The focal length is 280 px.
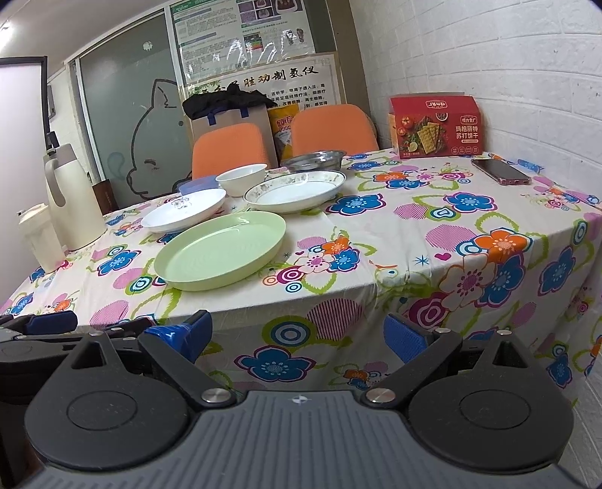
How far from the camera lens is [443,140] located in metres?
0.593

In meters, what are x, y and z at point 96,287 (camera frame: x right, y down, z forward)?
(-0.316, 0.064, 0.345)

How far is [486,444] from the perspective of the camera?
0.110 ft

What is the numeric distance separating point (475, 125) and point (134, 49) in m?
1.952

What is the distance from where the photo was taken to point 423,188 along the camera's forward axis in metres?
0.442

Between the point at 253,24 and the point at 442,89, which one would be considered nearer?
the point at 442,89

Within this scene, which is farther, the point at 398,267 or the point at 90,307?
the point at 90,307

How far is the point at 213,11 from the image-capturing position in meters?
1.182

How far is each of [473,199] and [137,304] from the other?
0.487 metres

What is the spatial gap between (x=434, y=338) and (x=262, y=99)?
149.9 centimetres

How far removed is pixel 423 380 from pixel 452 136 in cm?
69.4

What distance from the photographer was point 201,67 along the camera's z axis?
1.364 metres

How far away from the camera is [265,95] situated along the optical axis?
147.1 cm

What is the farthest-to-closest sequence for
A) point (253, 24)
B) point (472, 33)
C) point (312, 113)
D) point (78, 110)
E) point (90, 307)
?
point (78, 110), point (253, 24), point (312, 113), point (472, 33), point (90, 307)

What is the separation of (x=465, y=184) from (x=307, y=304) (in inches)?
14.62

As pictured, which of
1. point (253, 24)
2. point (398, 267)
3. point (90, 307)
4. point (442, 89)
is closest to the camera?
point (398, 267)

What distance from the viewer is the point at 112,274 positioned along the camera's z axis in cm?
37.5

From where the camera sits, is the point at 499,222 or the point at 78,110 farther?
the point at 78,110

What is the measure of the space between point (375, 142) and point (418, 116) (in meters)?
0.595

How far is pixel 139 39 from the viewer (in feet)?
4.008

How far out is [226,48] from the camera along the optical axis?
131.7 cm

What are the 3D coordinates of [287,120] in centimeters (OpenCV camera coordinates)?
(-8.0, -70.5, 147.3)

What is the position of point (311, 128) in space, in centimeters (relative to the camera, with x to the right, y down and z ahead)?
(4.3, -51.2, 114.9)
